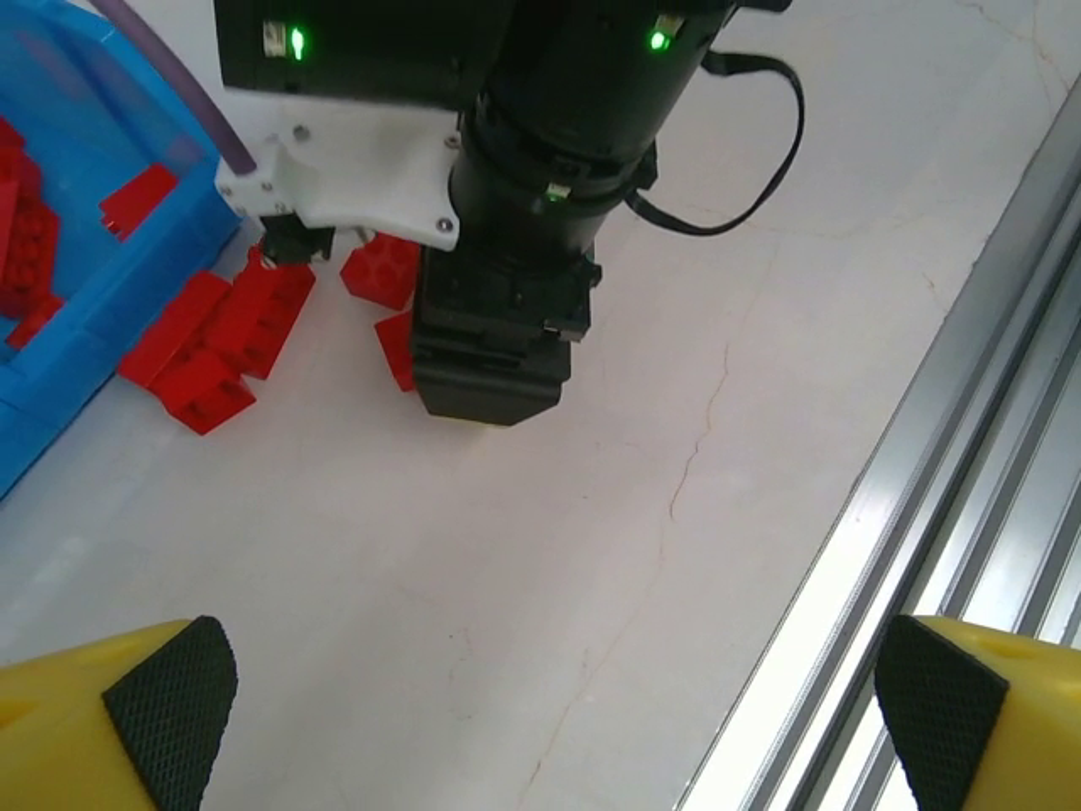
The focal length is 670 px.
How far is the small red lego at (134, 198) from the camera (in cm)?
34.3
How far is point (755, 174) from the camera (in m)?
0.381
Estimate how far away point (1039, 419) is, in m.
0.324
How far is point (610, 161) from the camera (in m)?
0.193
